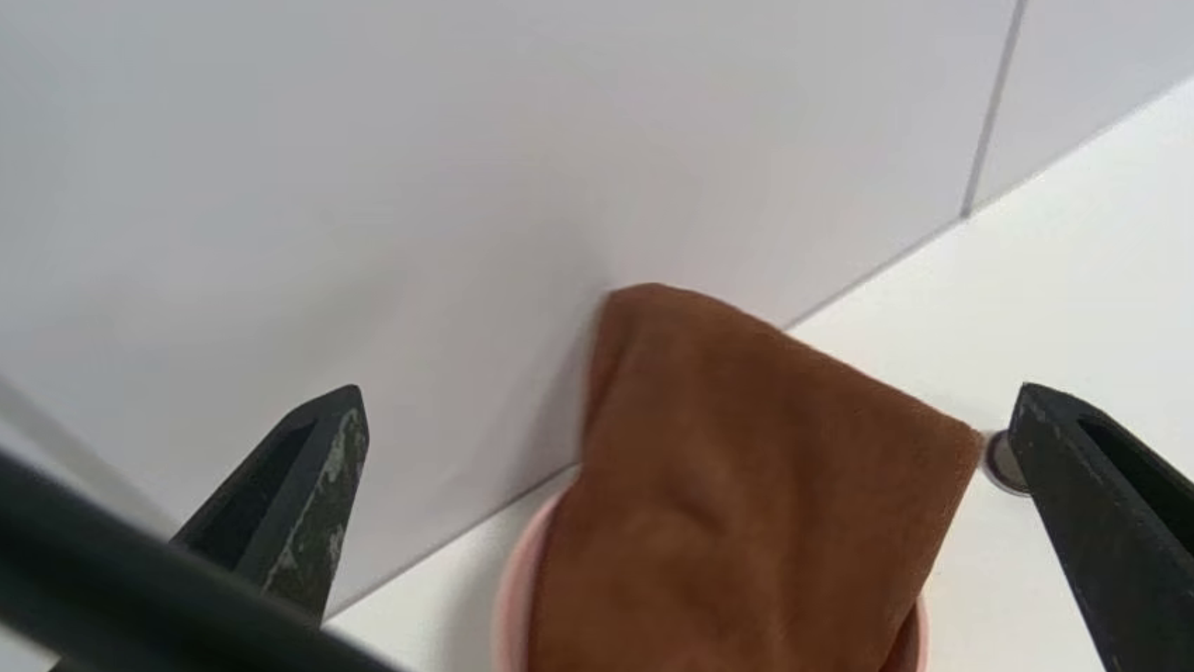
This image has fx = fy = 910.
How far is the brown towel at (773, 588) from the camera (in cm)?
33.6
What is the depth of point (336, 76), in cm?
24.4
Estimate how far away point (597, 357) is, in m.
0.38
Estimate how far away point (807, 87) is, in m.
0.35
